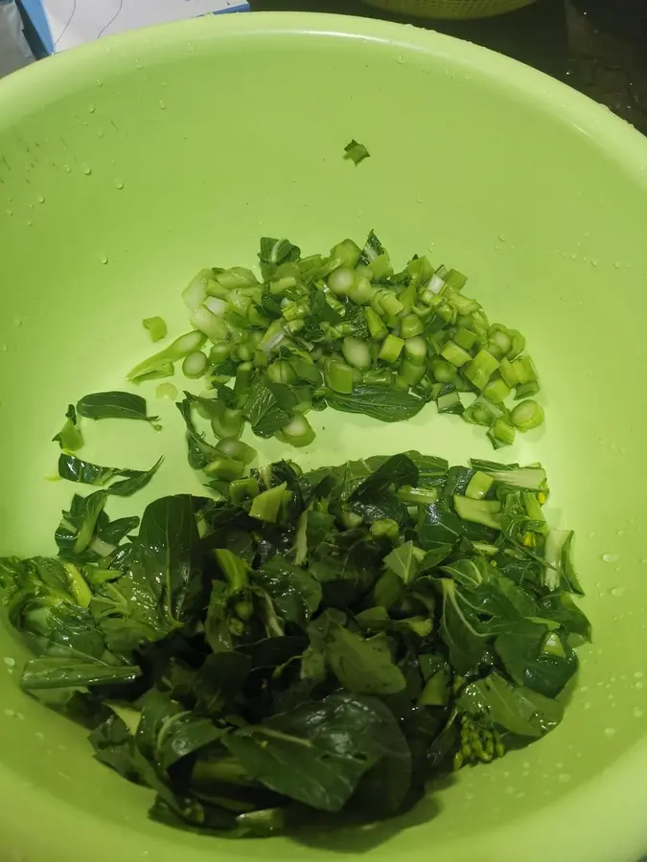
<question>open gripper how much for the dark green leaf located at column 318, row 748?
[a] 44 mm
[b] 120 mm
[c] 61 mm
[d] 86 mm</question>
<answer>[a]</answer>
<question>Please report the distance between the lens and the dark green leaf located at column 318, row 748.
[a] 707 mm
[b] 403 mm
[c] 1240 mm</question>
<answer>[b]</answer>
